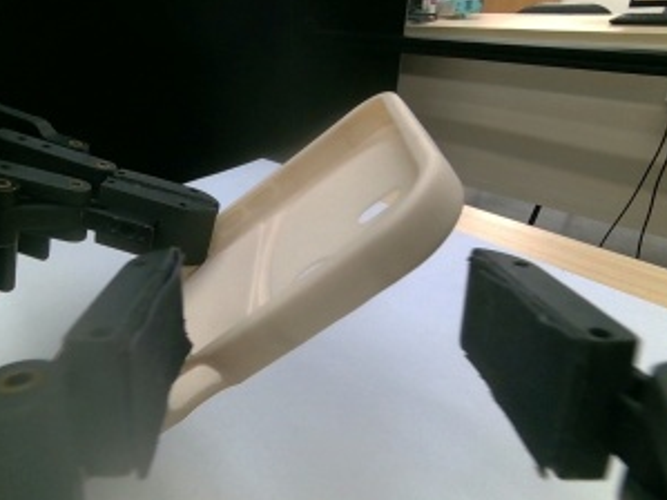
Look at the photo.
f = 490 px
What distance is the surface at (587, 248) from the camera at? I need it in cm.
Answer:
48 centimeters
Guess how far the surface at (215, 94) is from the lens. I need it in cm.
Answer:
144 centimeters
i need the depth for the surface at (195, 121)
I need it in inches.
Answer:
56 inches
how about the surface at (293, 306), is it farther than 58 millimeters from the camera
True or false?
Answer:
true
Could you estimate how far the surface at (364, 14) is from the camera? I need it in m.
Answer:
1.31 meters
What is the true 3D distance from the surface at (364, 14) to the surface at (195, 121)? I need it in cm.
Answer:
57 centimeters
